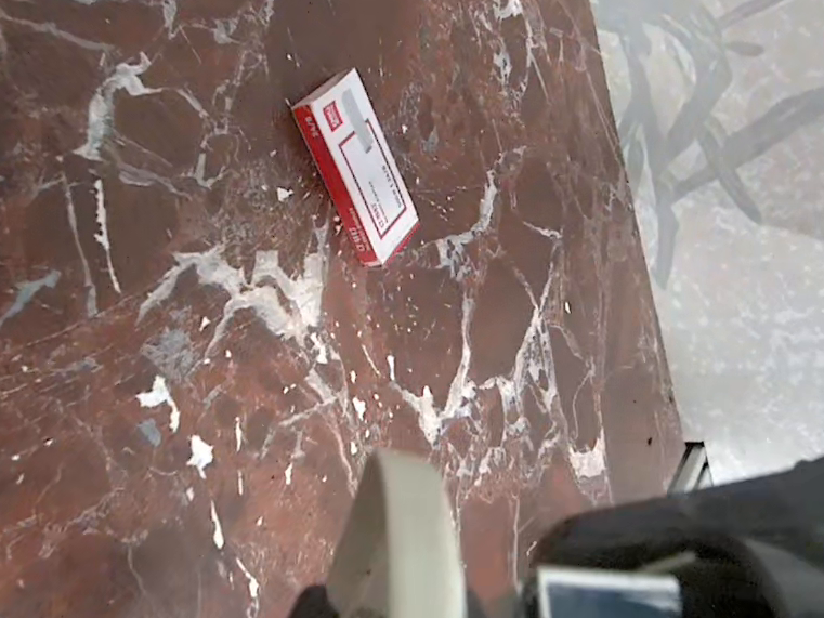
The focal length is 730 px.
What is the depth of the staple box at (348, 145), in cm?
29.4
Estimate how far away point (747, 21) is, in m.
0.636
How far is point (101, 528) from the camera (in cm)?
20.0
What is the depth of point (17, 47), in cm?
20.3
